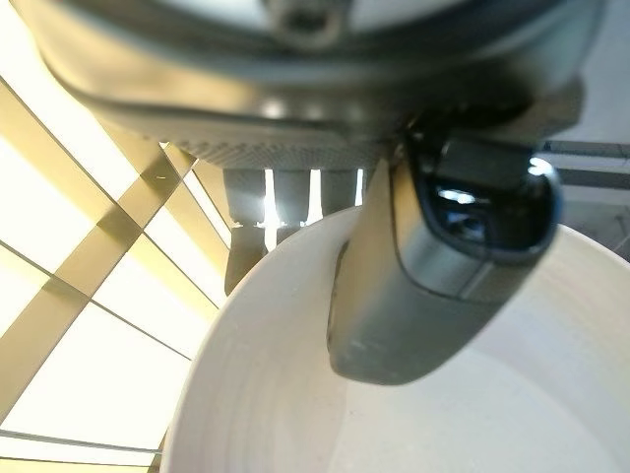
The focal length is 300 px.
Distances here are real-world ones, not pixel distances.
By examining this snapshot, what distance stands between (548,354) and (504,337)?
16mm

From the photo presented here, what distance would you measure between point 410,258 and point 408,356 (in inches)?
1.21

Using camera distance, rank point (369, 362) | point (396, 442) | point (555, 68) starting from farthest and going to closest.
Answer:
1. point (396, 442)
2. point (369, 362)
3. point (555, 68)

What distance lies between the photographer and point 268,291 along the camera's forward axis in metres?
0.09

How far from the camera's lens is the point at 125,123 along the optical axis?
63 mm

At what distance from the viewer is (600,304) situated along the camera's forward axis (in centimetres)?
10.3

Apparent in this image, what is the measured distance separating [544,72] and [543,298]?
86mm

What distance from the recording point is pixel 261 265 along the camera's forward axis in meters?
0.09

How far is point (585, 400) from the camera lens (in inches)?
4.29

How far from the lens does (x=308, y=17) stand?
42mm

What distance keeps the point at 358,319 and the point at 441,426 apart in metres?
0.07

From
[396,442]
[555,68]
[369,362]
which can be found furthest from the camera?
[396,442]

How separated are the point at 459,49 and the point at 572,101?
0.128 ft

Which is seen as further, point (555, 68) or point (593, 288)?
point (593, 288)

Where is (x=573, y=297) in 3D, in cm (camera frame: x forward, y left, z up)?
(10.5, -8.5, -1.6)

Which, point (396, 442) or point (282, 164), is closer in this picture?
point (282, 164)

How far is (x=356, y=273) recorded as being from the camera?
0.07 meters

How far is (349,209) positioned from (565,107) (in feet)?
0.18

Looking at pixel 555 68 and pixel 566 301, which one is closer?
pixel 555 68

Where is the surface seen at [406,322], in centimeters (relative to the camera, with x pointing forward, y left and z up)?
(6.2, -1.6, -1.5)

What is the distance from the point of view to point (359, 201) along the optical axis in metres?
0.10

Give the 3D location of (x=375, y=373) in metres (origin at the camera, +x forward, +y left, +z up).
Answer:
(0.082, -0.013, -0.034)

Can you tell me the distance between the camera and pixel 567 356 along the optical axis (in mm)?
111
